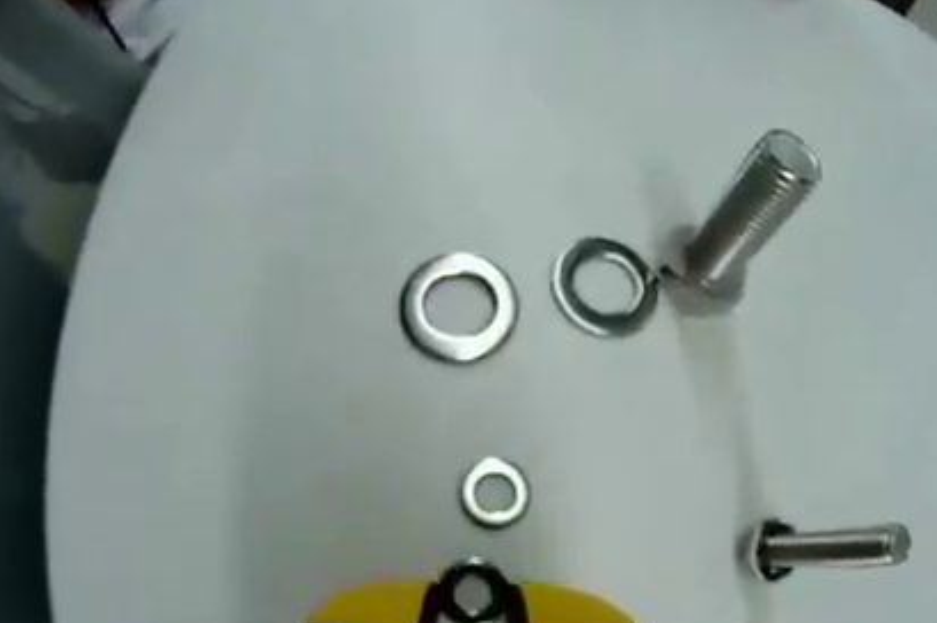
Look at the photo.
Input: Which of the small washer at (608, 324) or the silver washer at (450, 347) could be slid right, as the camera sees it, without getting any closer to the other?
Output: The small washer
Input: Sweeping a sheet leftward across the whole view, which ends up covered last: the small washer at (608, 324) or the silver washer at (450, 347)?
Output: The silver washer
